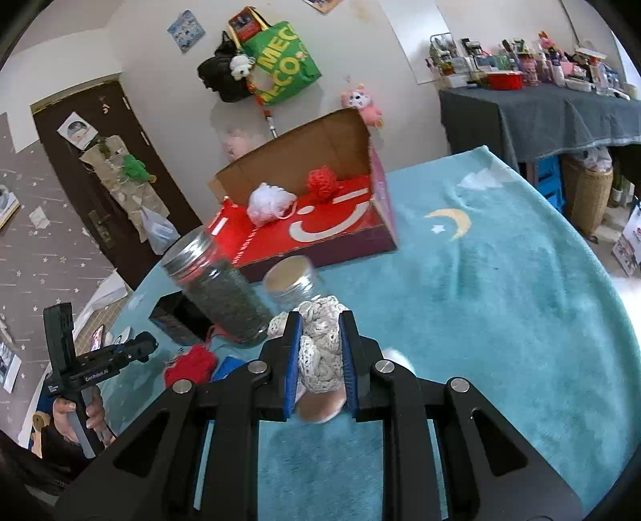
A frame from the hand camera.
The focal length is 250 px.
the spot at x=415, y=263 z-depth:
23.6 centimeters
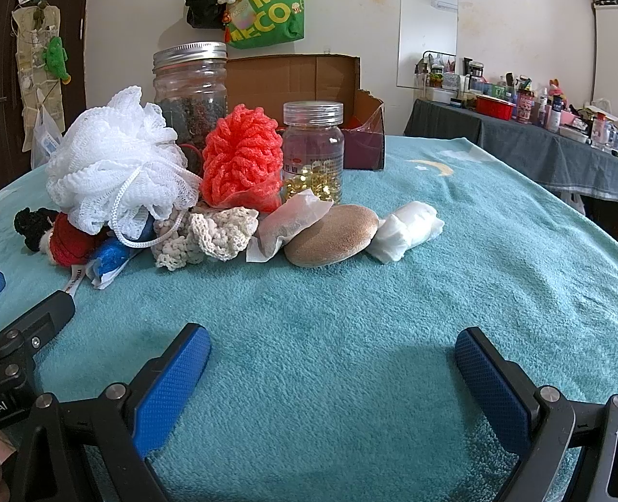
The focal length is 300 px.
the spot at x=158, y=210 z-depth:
14.6 centimeters
